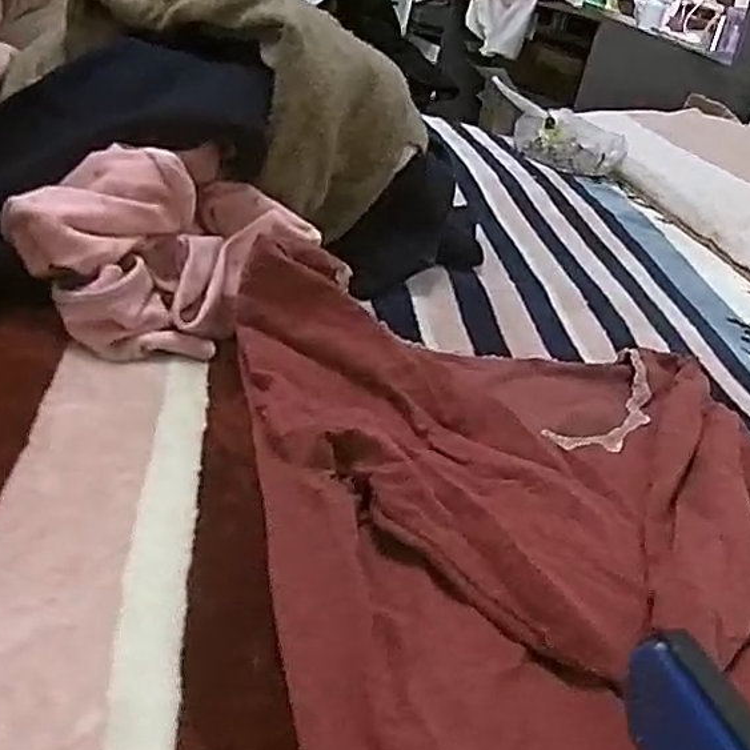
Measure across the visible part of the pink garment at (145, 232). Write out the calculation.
Actual span ≈ 12.4 cm
Edge pixels: (80, 165), (234, 324)
Apparent span = √((234 − 80)² + (324 − 165)²) = 221 px
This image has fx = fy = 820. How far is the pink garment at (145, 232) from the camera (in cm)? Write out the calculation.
Depth = focal length × actual span ÷ apparent span = 820 × 12.4 ÷ 221 = 46.0 cm
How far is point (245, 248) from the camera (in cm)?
46.5
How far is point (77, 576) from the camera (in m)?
0.286
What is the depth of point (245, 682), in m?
0.262
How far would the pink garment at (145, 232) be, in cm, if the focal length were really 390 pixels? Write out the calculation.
Depth = focal length × actual span ÷ apparent span = 390 × 12.4 ÷ 221 = 21.9 cm
